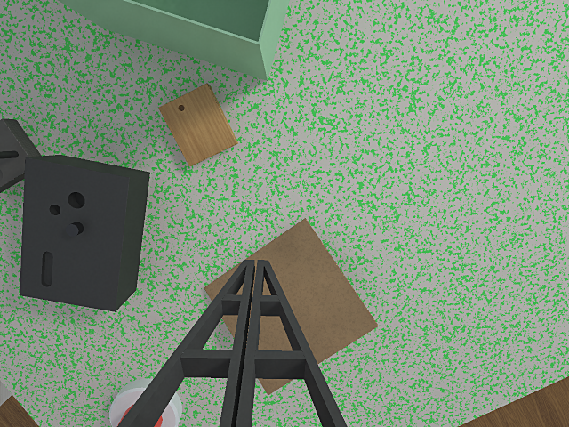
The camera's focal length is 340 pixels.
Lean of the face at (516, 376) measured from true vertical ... 90 deg
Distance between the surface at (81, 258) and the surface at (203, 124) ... 19.0 cm
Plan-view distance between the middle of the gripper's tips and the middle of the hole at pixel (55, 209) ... 22.1 cm
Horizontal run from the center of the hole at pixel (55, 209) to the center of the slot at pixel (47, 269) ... 6.6 cm
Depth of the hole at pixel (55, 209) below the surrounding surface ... 0.9 cm
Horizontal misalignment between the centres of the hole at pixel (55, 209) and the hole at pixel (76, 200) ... 2.5 cm
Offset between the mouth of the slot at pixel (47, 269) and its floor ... 0.5 cm
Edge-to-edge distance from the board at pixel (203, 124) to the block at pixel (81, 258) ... 4.8 cm
